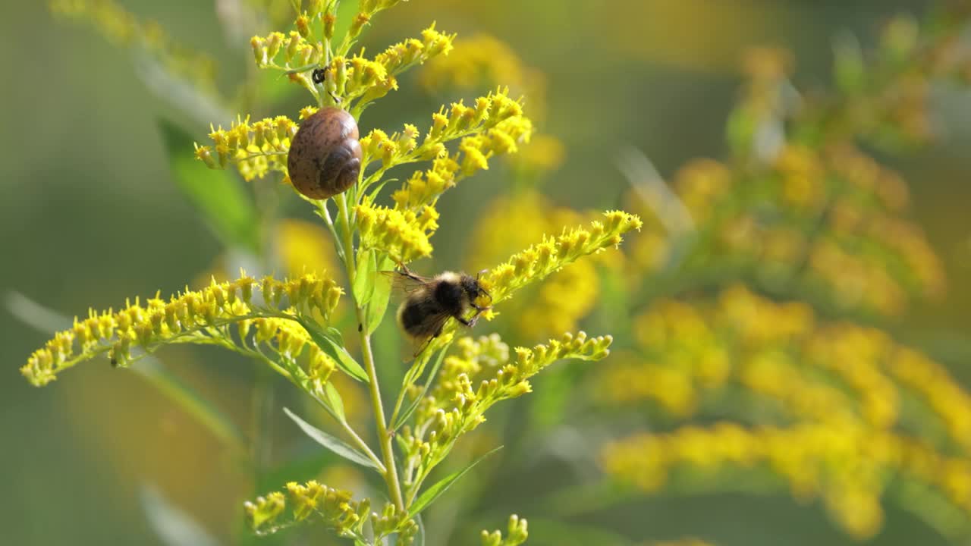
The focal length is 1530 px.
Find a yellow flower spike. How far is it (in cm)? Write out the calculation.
Pixel: (186, 321)
Edge pixels: (20, 368), (340, 293)
Span in pixels = √((340 − 20)² + (368 − 293)²) = 329 px
True span ≈ 5.2 cm
Depth = focal length × true span / span in pixels = 1530 × 5.2 / 329 = 24.2 cm
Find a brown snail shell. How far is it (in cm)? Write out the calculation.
Pixel: (325, 154)
Edge pixels: (312, 198), (338, 108)
Span in pixels = √((338 − 312)² + (198 − 108)²) = 94 px
True span ≈ 1.4 cm
Depth = focal length × true span / span in pixels = 1530 × 1.4 / 94 = 22.8 cm
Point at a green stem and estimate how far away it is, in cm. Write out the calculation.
Pixel: (369, 362)
Edge pixels: (337, 196), (398, 508)
Span in pixels = √((398 − 337)² + (508 − 196)²) = 318 px
True span ≈ 5.0 cm
Depth = focal length × true span / span in pixels = 1530 × 5.0 / 318 = 24.1 cm
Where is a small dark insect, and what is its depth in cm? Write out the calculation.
Pixel: (436, 303)
Edge pixels: (398, 314), (485, 290)
Span in pixels = √((485 − 398)² + (314 − 290)²) = 90 px
True span ≈ 1.6 cm
Depth = focal length × true span / span in pixels = 1530 × 1.6 / 90 = 27.2 cm
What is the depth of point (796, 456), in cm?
41.8
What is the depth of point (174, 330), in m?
0.243
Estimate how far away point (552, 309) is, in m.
0.390
